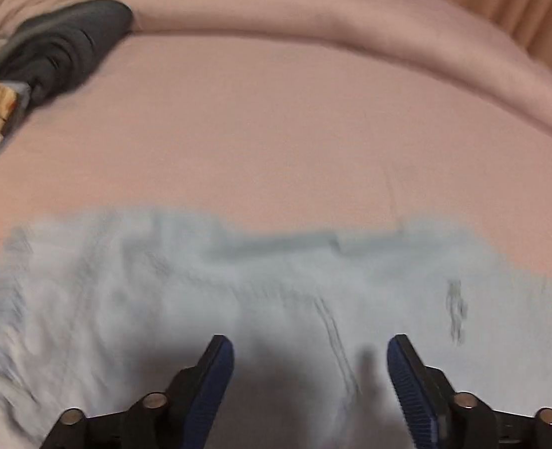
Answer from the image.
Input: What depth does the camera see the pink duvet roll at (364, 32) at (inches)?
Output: 16.3 in.
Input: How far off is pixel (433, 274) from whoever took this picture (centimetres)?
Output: 17.4 cm.
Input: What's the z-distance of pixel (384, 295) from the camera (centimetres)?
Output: 16.0 cm.
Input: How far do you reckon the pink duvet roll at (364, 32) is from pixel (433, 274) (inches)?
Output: 16.5 in.
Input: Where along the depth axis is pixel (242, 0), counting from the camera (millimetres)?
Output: 391 mm.
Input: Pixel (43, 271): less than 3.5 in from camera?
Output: Nope.
